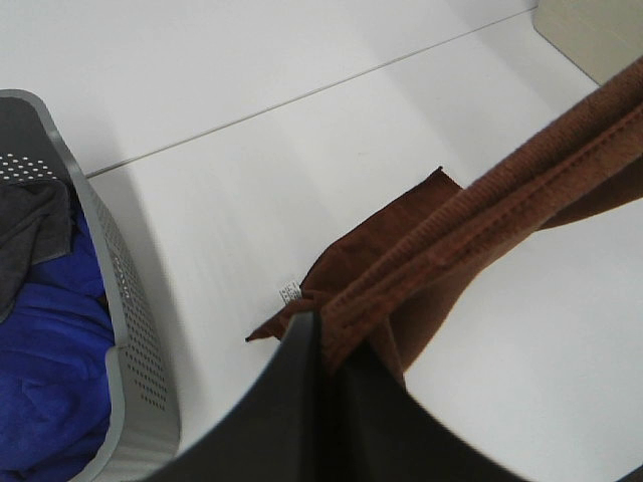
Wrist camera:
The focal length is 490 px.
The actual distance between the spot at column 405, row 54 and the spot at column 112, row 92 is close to 439 millimetres.
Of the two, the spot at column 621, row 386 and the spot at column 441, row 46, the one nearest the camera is the spot at column 621, row 386.
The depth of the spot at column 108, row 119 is 708 millimetres.
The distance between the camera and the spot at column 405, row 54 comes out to 753 millimetres.
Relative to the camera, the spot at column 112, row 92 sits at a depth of 732 millimetres.
